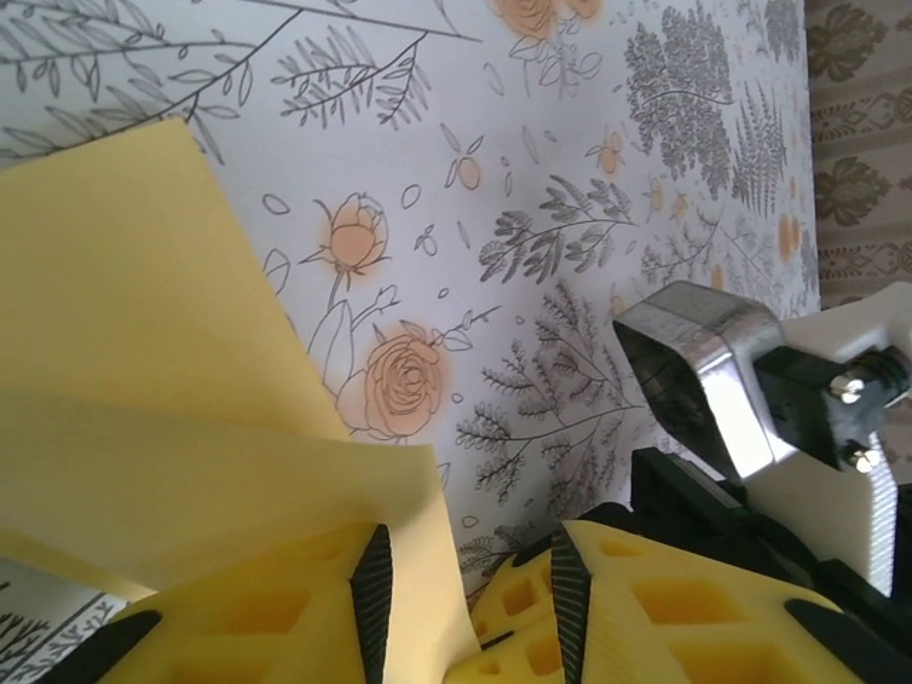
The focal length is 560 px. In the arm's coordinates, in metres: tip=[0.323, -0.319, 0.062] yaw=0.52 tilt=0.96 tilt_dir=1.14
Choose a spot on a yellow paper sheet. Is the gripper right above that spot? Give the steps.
Yellow paper sheet: pixel (160, 498)
Going straight down, the gripper lands at: (367, 518)
Gap right in the image ≈ -0.034 m
Gap up in the image ≈ 0.008 m
Image right, in the arm's axes = (cos(yaw), sin(yaw)) = (cos(0.52), sin(0.52)) = (0.868, 0.497)
Image up, in the arm's axes = (-sin(yaw), cos(yaw)) = (-0.497, 0.868)
Move = gap right × image right + gap up × image up = -0.034 × (0.868, 0.497) + 0.008 × (-0.497, 0.868) = (-0.033, -0.010) m
Target = tip + move = (0.323, -0.319) + (-0.033, -0.010) = (0.290, -0.329) m
Length of the move = √((-0.033)² + (-0.010)²) = 0.034 m
Lined up (within 0.02 m)? 0.034 ≥ 0.02, so no
